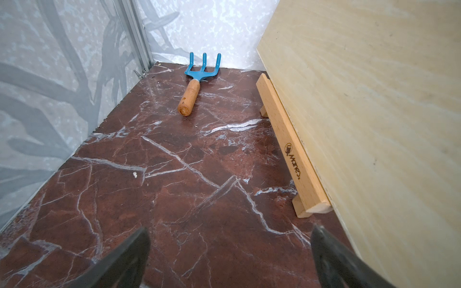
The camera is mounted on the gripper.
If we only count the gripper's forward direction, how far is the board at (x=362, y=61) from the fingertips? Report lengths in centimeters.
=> 8.0 cm
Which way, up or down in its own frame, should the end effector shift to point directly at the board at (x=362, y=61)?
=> up
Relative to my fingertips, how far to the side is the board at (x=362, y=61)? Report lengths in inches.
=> 4.2 in to the right
